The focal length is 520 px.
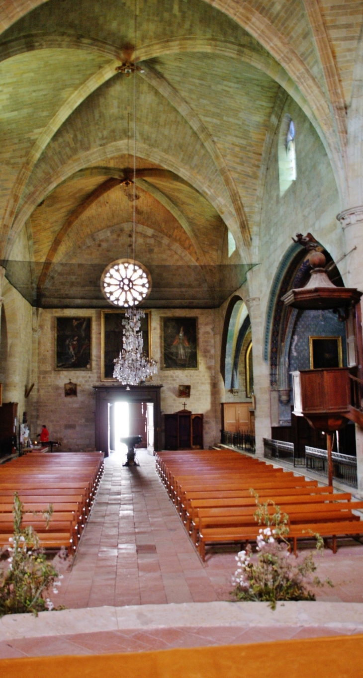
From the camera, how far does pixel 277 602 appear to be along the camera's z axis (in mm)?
3123

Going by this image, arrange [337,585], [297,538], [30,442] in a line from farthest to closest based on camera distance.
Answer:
[30,442]
[297,538]
[337,585]

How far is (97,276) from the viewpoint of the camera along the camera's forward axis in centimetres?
2353

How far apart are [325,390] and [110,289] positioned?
53.7 ft

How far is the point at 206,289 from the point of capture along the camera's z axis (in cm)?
2297

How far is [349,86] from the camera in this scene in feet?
31.8

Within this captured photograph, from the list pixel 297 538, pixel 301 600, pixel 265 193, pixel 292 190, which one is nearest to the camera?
pixel 301 600

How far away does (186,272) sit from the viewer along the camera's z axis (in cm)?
2322

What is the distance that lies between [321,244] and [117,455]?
14.0m

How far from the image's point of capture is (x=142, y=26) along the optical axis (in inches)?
499

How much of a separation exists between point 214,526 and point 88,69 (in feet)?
39.9

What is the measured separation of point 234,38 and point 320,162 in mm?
3641

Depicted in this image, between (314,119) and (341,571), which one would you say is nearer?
(341,571)

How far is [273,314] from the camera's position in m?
15.4

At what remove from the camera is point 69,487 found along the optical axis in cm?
882

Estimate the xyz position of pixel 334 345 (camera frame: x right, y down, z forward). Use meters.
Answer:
(4.58, 0.19, 15.60)

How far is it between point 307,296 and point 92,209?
1579 centimetres

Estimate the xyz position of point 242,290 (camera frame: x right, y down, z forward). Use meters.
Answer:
(2.10, -1.67, 17.94)

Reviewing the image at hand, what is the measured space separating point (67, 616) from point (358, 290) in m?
7.29

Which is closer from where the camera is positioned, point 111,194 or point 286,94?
point 286,94

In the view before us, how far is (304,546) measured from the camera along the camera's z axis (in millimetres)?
6898

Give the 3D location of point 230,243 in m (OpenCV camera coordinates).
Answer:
(1.94, -3.79, 20.62)

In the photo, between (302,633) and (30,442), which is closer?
(302,633)
